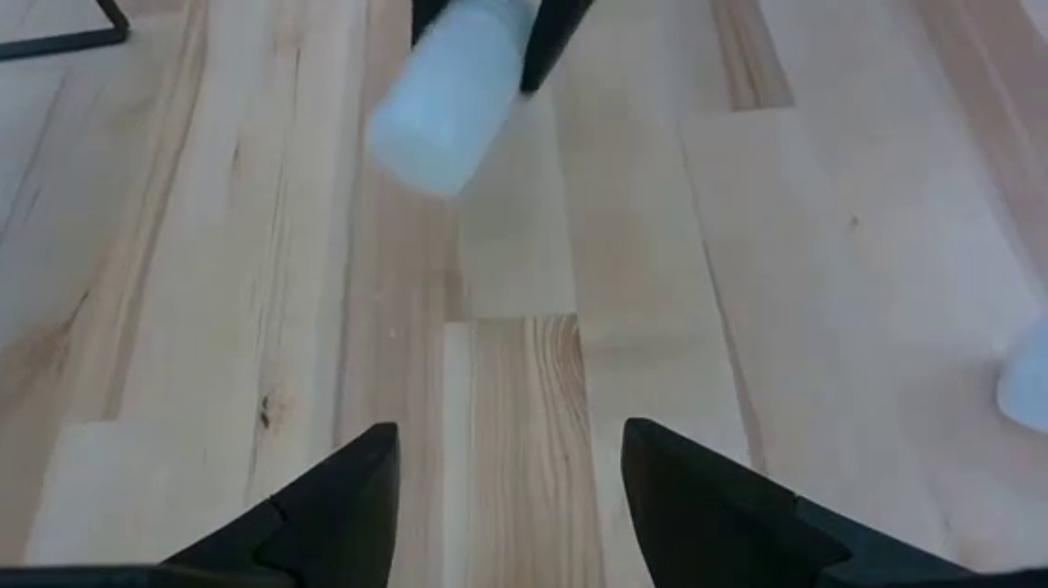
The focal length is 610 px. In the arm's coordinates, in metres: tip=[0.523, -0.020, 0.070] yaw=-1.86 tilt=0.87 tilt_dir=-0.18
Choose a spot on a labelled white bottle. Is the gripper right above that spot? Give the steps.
Labelled white bottle: at (437, 120)
Going straight down, the gripper lands at: (524, 533)
Error right in the picture ~ -0.016 m
Error up in the picture ~ 0.101 m
Picture right, in the arm's axes = (cos(yaw), sin(yaw)) = (cos(-1.86), sin(-1.86)) = (-0.285, -0.958)
Picture up, in the arm's axes = (-sin(yaw), cos(yaw)) = (0.958, -0.285)
Move = error right * picture right + error up * picture up = -0.016 * (-0.285, -0.958) + 0.101 * (0.958, -0.285) = (0.101, -0.013) m
New position = tip + move = (0.523, -0.020) + (0.101, -0.013) = (0.624, -0.033) m
Distance to move = sqrt(0.101**2 + (-0.013)**2) = 0.102 m
Lined up (within 0.02 m)? 0.102 >= 0.02, so no
